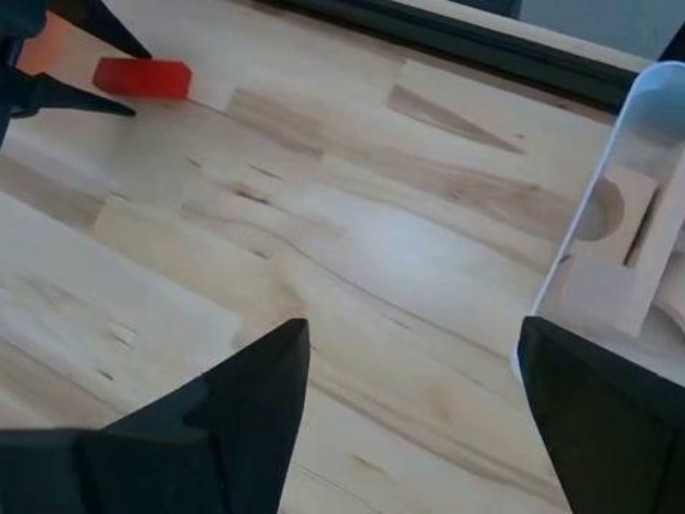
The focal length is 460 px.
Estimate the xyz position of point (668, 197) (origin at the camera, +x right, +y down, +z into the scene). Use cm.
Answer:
(18.1, -3.3, 24.5)

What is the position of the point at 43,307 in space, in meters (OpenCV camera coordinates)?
(-0.229, 0.039, 0.370)

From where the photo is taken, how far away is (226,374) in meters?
0.077

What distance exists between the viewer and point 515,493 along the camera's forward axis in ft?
0.867

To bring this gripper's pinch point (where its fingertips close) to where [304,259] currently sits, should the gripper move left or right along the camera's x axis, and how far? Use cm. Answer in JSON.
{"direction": "left", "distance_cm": 4.3}

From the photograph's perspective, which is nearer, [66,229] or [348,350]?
[348,350]

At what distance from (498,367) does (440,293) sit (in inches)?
2.31

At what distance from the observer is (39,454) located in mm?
37

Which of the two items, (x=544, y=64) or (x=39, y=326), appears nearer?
(x=544, y=64)

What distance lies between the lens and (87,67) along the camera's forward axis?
1.345 ft

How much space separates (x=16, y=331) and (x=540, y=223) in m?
0.395

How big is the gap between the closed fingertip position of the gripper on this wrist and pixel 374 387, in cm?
20.0

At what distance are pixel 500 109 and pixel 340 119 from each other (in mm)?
114

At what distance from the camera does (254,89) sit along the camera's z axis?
1.199ft

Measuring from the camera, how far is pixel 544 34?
309 millimetres

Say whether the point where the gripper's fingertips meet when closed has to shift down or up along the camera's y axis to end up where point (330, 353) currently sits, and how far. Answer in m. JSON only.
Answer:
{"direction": "down", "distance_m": 0.044}

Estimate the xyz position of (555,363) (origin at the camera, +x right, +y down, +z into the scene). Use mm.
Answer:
(41, 20, 86)

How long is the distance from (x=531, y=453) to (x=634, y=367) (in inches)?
8.85

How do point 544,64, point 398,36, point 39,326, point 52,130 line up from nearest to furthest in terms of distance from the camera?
point 544,64 < point 398,36 < point 39,326 < point 52,130

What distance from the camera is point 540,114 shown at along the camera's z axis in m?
0.307

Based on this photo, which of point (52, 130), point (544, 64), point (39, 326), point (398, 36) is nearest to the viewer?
point (544, 64)

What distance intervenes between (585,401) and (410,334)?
0.735ft

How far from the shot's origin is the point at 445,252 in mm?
304

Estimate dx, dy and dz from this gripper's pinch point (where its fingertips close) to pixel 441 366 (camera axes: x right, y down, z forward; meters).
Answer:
(0.045, 0.050, 0.182)

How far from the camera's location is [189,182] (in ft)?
1.188

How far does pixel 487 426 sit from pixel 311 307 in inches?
5.32
